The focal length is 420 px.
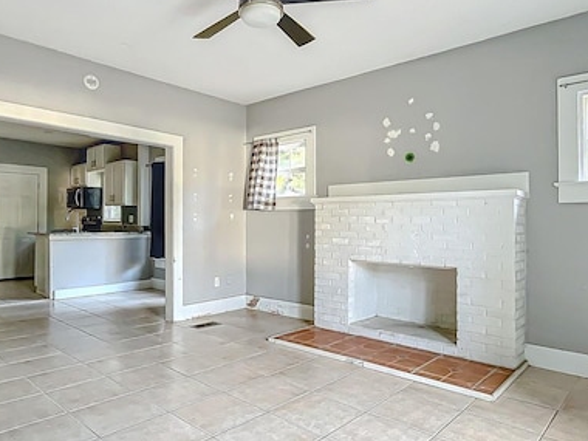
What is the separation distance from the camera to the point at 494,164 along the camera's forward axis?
3719mm

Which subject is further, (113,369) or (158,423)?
(113,369)

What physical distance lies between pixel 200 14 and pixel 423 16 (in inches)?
68.3

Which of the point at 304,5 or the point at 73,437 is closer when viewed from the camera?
the point at 73,437

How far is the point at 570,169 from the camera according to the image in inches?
132

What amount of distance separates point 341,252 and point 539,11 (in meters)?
2.59

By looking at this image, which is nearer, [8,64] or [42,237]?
[8,64]

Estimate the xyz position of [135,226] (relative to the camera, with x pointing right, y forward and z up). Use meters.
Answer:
(-2.96, 7.62, -0.12)

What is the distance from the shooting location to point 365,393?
2.81m

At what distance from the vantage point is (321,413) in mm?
2496

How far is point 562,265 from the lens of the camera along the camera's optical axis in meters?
3.38

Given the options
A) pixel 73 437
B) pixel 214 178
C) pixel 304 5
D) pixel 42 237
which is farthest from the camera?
pixel 42 237

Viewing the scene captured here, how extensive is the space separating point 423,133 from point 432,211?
887 mm

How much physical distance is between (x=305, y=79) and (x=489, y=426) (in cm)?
380

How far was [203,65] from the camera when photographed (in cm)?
432

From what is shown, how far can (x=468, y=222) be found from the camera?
11.5 ft

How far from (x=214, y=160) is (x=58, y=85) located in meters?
1.95

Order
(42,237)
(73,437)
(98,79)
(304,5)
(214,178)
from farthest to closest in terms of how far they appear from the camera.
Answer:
(42,237), (214,178), (98,79), (304,5), (73,437)

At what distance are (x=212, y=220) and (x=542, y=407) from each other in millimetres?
3912

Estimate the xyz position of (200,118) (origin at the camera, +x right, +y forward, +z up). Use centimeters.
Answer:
(-118, 521, 127)

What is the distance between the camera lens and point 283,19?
9.11 ft

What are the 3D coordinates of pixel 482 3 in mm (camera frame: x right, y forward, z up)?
(1370, 3164, 1584)

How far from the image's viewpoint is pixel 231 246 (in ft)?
18.2
